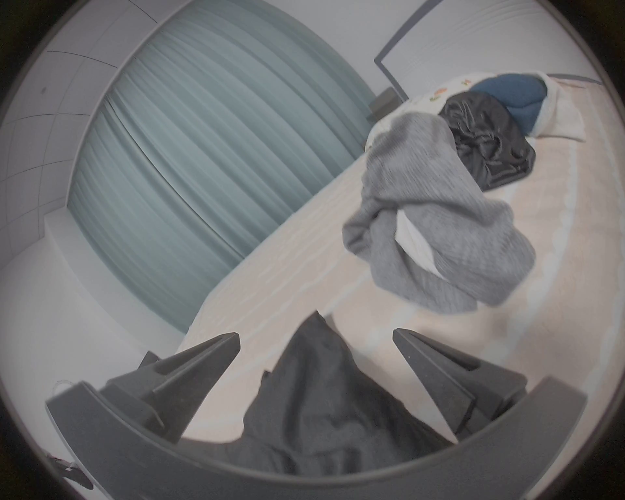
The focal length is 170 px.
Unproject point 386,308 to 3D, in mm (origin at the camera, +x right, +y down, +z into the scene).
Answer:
(70, 56, 148)

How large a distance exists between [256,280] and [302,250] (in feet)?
0.659

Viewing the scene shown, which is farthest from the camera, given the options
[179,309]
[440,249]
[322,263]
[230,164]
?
[179,309]

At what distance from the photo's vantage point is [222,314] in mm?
506

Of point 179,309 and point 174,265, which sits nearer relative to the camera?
point 174,265

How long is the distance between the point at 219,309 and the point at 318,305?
55.4 cm

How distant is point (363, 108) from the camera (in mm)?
1089

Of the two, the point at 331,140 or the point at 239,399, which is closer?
the point at 239,399

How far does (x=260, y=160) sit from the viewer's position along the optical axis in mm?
1105

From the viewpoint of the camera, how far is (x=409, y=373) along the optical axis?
0.303 ft

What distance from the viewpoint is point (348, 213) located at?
39.0cm

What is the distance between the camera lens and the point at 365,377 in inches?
4.31

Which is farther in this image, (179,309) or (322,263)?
(179,309)

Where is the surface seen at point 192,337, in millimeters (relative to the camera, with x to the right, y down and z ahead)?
(-540, 393, 606)

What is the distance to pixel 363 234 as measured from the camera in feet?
0.776

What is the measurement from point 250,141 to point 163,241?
1199 millimetres

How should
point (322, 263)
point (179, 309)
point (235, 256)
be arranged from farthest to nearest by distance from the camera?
point (179, 309) > point (235, 256) > point (322, 263)

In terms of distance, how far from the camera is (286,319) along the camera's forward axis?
0.248 meters

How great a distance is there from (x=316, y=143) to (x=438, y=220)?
1.251 m

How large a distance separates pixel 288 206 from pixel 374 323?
1198 mm

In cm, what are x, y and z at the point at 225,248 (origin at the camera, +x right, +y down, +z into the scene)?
(-73.7, -1.5, 133.1)

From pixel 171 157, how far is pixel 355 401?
1.681 meters

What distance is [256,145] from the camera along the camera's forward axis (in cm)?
105.9
